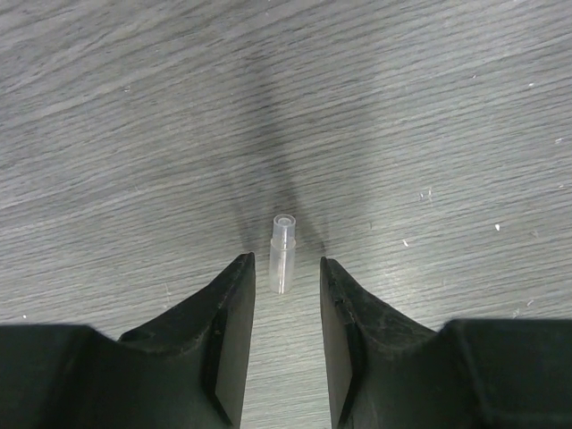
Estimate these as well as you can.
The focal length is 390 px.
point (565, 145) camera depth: 0.125 metres
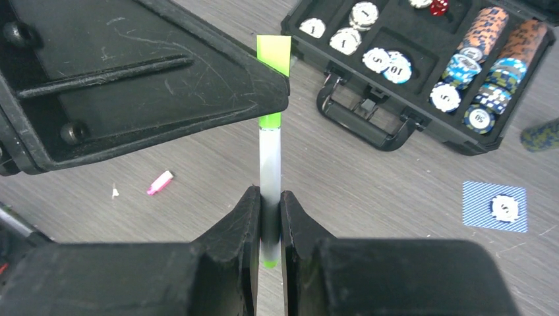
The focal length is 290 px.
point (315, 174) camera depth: 0.409 metres
